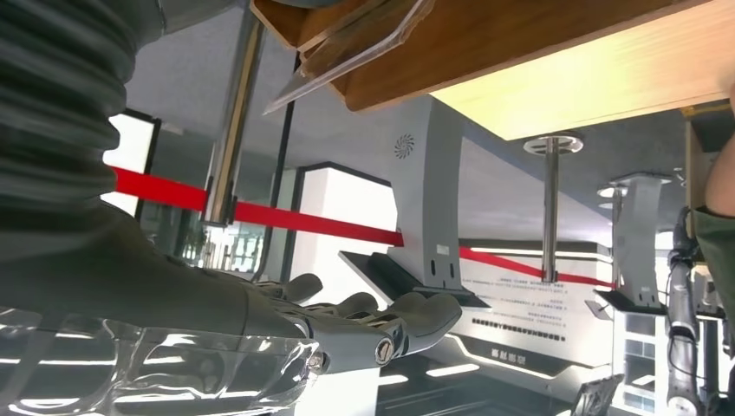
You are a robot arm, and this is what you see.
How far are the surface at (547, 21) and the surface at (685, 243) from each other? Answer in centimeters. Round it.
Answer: roughly 190 cm
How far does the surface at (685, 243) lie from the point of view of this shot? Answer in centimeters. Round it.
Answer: Its depth is about 152 cm.
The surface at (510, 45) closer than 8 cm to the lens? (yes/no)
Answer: no
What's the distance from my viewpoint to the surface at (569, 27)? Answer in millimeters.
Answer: It's roughly 95 mm from the lens.
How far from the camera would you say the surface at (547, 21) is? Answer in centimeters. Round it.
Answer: 10 cm from the camera.
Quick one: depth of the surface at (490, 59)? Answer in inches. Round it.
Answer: Depth: 4 in.
